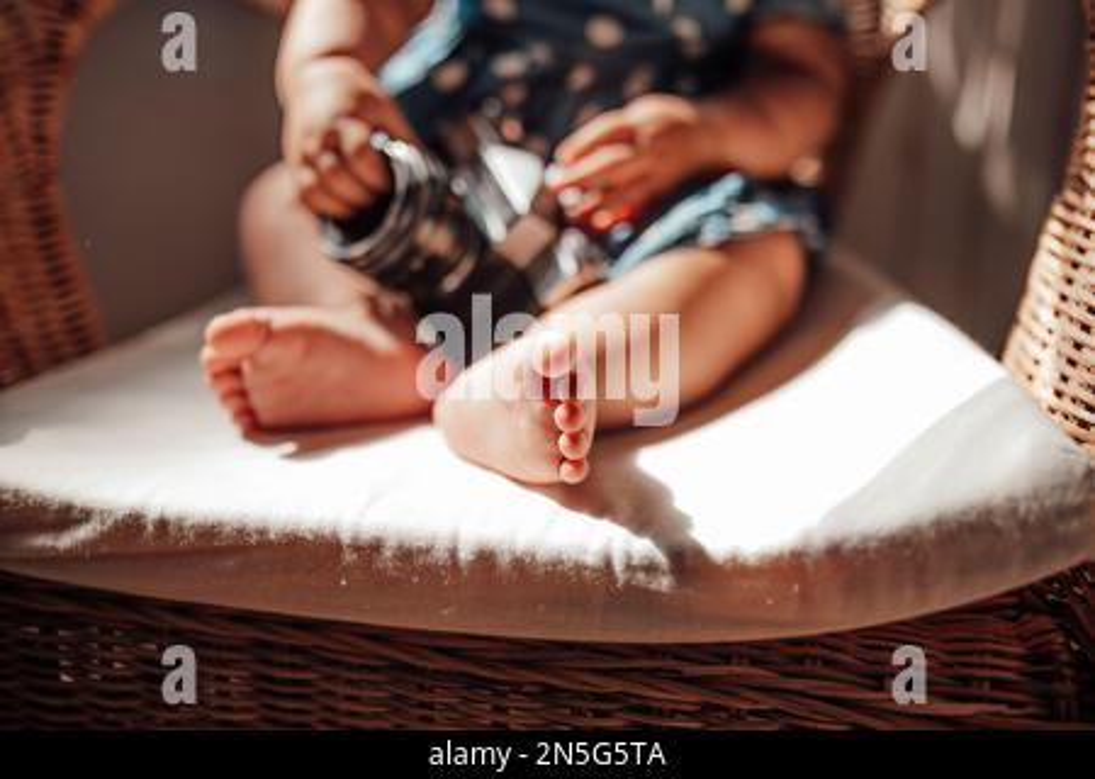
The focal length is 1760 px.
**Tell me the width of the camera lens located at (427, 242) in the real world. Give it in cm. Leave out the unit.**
5.5

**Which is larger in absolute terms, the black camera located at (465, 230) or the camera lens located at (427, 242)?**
black camera

